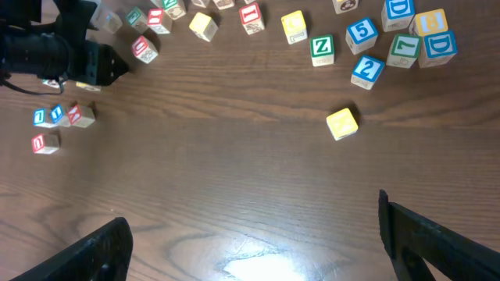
For moving the plain yellow cube near <342, 125> to the red-lettered block near <251, 15>, state the direction in the image: up or down.
A. up
B. down
A.
Looking at the picture, is the plain yellow cube near <342, 125> to the right or to the left of the fingertips?
A. left
B. right
B.
Imagine someone sliding the red-lettered block near <251, 15> over to the plain yellow cube near <342, 125>. Right or left, in the image?
A. left
B. right
B.
